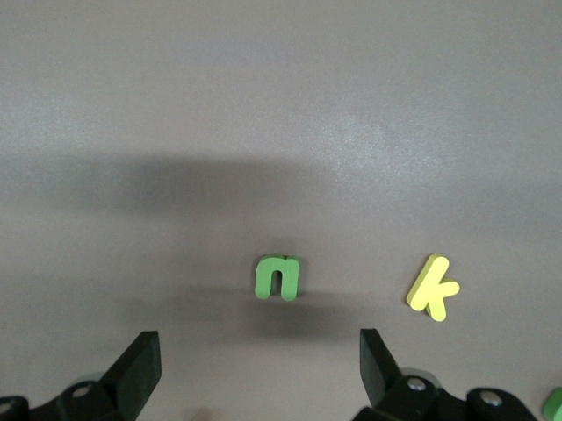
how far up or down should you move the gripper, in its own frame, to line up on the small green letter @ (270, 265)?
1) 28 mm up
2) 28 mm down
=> 1) 28 mm up
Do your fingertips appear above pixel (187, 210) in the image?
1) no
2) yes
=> 1) no
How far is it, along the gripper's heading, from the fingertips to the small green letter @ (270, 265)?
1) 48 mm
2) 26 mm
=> 2) 26 mm
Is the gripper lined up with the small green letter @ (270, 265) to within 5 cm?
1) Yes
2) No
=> 1) Yes
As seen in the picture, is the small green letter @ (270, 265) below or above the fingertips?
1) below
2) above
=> 2) above
